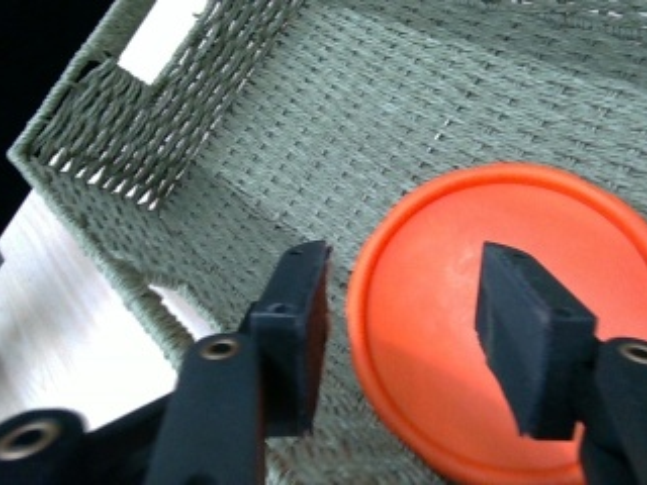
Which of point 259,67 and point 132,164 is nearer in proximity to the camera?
point 132,164

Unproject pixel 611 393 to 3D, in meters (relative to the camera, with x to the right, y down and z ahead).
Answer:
(0.040, 0.021, 0.058)

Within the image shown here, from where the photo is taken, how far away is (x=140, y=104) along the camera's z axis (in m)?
0.33

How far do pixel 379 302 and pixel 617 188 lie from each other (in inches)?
5.25

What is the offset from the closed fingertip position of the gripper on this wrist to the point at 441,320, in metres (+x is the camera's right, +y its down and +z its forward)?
(0.040, 0.032, 0.101)

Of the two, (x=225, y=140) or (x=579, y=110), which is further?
(x=225, y=140)

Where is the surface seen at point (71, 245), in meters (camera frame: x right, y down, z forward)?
(-0.250, 0.003, 0.459)

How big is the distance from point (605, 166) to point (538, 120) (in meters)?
0.05

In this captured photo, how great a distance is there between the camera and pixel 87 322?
406 millimetres

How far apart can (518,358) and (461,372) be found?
13.0 centimetres

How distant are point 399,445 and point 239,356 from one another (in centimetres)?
16.8

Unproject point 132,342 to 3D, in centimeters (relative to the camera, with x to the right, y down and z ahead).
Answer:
(-15.3, 8.1, 36.7)

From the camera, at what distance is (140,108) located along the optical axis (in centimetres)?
33.0

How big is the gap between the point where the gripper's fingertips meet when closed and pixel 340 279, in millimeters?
165

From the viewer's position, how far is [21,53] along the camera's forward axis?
1.872 feet

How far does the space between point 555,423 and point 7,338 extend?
53.6 centimetres

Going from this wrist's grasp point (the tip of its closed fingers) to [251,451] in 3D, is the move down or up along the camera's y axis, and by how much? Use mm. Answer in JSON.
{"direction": "down", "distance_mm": 17}

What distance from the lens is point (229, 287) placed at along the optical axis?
0.31 m

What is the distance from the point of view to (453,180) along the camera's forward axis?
8.99 inches

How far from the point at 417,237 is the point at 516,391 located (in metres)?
0.16

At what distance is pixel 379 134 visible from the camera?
0.964 feet

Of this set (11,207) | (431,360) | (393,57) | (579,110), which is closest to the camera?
(431,360)

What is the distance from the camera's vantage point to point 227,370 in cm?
6.5

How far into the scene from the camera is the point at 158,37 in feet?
1.63

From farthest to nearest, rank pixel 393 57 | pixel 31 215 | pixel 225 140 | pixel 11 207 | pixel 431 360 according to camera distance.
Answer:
1. pixel 11 207
2. pixel 31 215
3. pixel 225 140
4. pixel 393 57
5. pixel 431 360

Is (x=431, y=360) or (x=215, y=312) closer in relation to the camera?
(x=431, y=360)

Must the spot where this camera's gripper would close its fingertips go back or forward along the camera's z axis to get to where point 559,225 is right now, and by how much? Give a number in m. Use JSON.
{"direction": "forward", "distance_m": 0.089}
